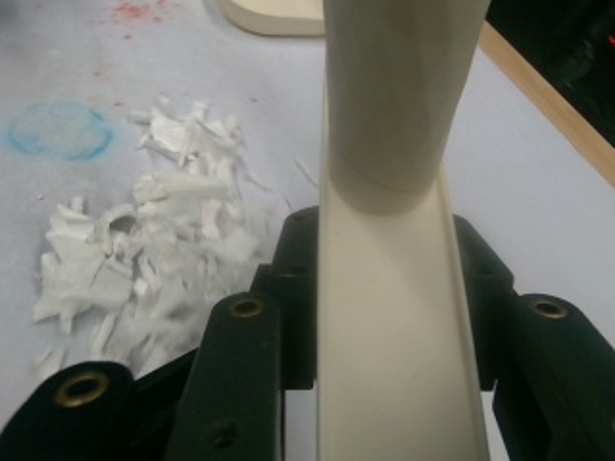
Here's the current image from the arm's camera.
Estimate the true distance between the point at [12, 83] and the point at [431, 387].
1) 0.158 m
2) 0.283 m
2)
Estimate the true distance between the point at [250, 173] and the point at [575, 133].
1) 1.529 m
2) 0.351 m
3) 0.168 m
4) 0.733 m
2)
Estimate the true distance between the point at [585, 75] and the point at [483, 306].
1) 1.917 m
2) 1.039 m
1)
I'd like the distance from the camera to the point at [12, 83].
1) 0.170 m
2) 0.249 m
2)
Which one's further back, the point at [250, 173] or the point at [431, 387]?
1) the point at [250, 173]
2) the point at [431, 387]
1)
